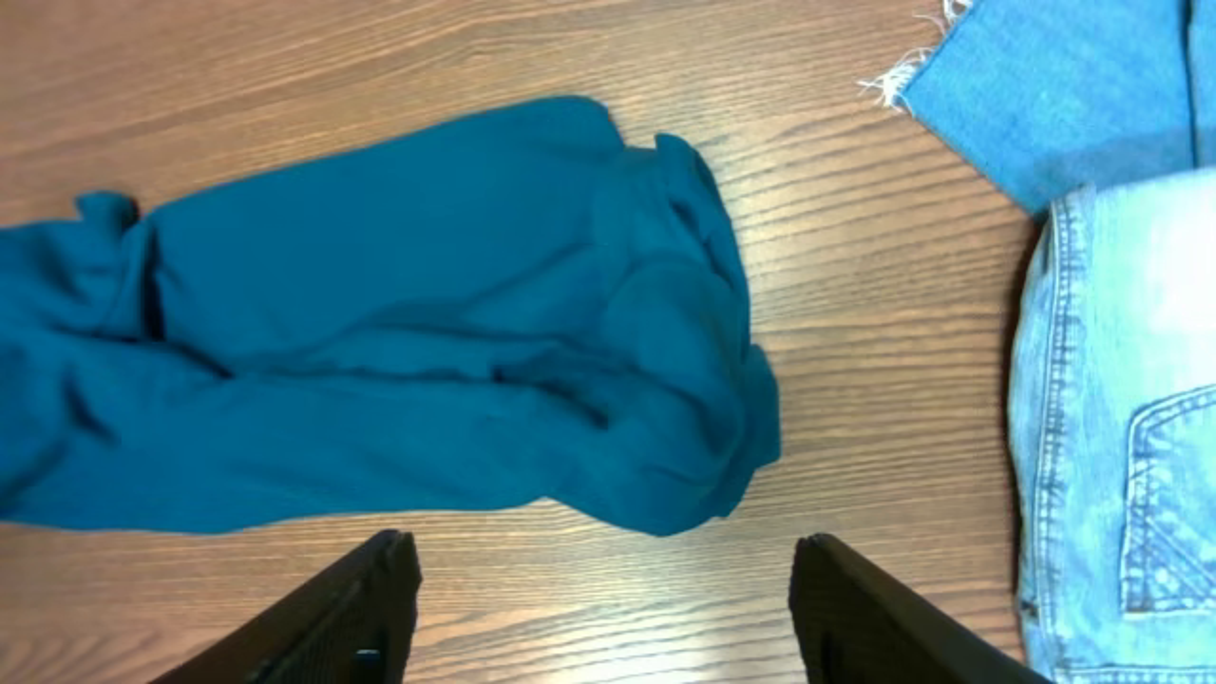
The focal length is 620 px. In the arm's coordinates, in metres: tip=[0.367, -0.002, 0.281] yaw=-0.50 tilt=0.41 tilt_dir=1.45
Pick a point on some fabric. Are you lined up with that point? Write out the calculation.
Fabric: pixel (420, 323)
Going straight down, the gripper lands at: (674, 382)
Error right in the picture ≈ -0.169 m
Error up in the picture ≈ 0.028 m
Picture right, in the arm's axes = (cos(yaw), sin(yaw)) = (cos(-0.50), sin(-0.50)) = (0.878, -0.479)
Picture up, in the arm's axes = (-sin(yaw), cos(yaw)) = (0.479, 0.878)
Move = error right × picture right + error up × picture up = -0.169 × (0.878, -0.479) + 0.028 × (0.479, 0.878) = (-0.135, 0.106) m
Goal = tip + move = (0.367, -0.002) + (-0.135, 0.106) = (0.232, 0.104) m
Distance to move = √((-0.135)² + 0.106²) = 0.172 m
Lined up (within 0.02 m)? 0.172 ≥ 0.02, so no
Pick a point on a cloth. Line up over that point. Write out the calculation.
Cloth: pixel (1061, 88)
Going straight down, the gripper lands at: (674, 382)
Error right in the picture ≈ 0.209 m
Error up in the picture ≈ 0.162 m
Picture right, in the arm's axes = (cos(yaw), sin(yaw)) = (cos(-0.50), sin(-0.50)) = (0.878, -0.479)
Picture up, in the arm's axes = (-sin(yaw), cos(yaw)) = (0.479, 0.878)
Move = error right × picture right + error up × picture up = 0.209 × (0.878, -0.479) + 0.162 × (0.479, 0.878) = (0.261, 0.042) m
Goal = tip + move = (0.367, -0.002) + (0.261, 0.042) = (0.628, 0.040) m
Distance to move = √(0.261² + 0.042²) = 0.264 m
Lined up to begin with (within 0.02 m)? 0.264 ≥ 0.02, so no
